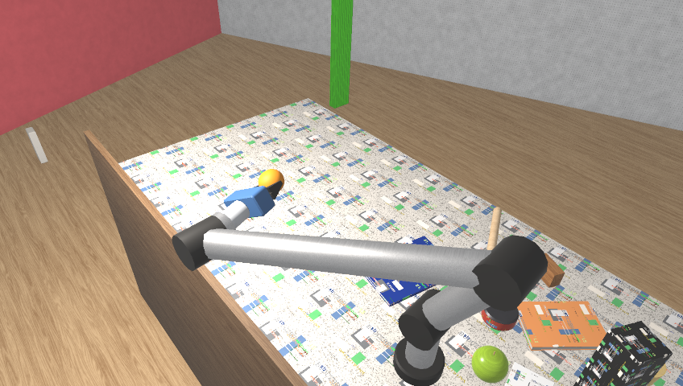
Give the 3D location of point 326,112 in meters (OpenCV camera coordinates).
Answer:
(-0.064, -0.345, 1.981)

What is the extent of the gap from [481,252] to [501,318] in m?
0.446

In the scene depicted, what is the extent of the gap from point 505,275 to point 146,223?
1002mm

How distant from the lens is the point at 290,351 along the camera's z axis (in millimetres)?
1056

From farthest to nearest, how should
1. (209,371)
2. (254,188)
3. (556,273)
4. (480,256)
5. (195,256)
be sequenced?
(209,371) → (556,273) → (254,188) → (195,256) → (480,256)

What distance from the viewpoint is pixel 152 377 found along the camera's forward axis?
67.03 inches

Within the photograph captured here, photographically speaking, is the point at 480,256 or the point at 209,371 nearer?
the point at 480,256

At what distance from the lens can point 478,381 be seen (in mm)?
1013

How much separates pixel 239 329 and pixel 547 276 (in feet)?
2.666

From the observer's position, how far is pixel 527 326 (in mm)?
1115

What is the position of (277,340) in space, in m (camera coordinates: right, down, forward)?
(-0.150, 0.346, 1.078)

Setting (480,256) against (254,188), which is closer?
(480,256)

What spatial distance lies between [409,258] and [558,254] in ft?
2.517

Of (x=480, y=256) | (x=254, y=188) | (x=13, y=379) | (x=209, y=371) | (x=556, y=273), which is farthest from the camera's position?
(x=13, y=379)

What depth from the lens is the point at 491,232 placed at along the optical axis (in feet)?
4.489

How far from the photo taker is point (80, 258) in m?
2.162

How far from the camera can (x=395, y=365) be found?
1013 millimetres

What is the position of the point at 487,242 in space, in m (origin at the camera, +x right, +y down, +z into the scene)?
(0.435, 0.147, 1.368)

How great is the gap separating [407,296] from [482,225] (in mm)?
400

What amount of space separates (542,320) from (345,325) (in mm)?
484

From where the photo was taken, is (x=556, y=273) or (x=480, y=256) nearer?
(x=480, y=256)

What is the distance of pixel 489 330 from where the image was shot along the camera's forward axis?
3.672ft

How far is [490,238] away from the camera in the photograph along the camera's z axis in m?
1.351
